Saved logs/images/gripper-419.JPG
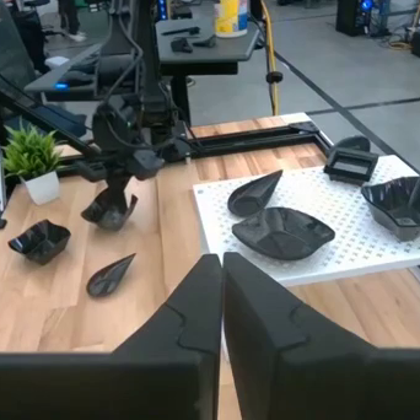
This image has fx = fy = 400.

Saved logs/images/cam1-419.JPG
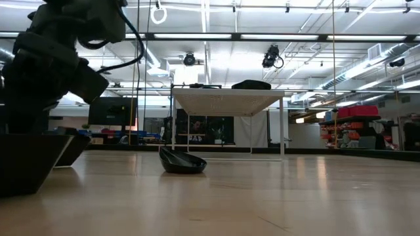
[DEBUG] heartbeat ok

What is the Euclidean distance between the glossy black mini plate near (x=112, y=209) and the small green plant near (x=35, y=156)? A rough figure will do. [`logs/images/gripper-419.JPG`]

My estimate is 194 mm.

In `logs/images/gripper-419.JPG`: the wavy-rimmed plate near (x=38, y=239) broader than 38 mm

yep

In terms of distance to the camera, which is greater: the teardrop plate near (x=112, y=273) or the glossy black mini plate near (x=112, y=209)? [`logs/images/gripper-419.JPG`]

the glossy black mini plate

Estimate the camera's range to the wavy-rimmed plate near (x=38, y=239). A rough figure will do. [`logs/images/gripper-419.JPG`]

Somewhere near 692 mm.

